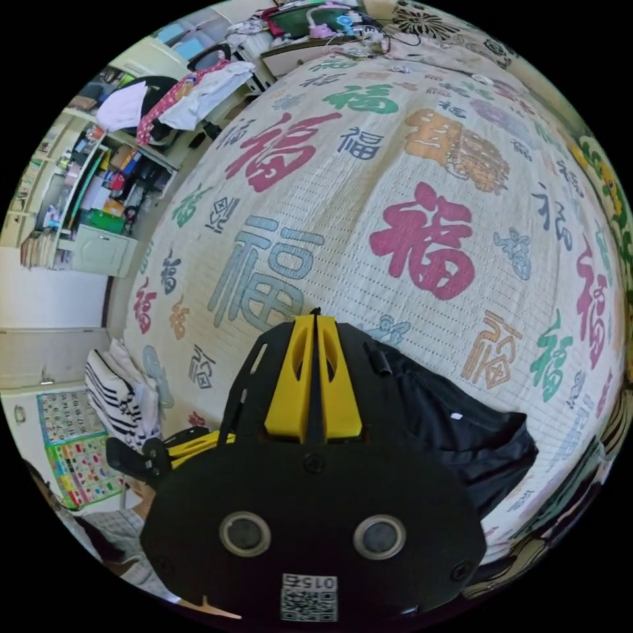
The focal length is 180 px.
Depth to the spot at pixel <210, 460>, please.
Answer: 4.2 centimeters
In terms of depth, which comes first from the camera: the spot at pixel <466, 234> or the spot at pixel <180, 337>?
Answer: the spot at pixel <466, 234>
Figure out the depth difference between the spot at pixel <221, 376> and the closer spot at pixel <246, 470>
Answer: 19.8 centimeters
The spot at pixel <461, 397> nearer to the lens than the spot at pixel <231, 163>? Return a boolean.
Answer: true
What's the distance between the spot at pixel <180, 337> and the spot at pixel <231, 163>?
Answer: 33.8 centimeters
